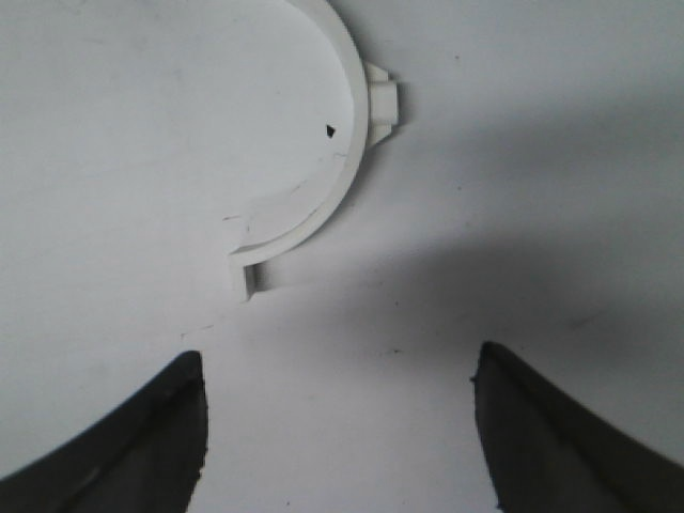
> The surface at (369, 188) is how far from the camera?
0.233 meters.
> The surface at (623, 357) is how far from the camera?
0.238 meters.
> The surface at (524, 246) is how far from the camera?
0.234 meters.
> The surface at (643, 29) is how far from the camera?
0.224 meters.
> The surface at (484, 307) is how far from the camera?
0.237 meters.
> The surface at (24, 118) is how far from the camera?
0.232 meters.
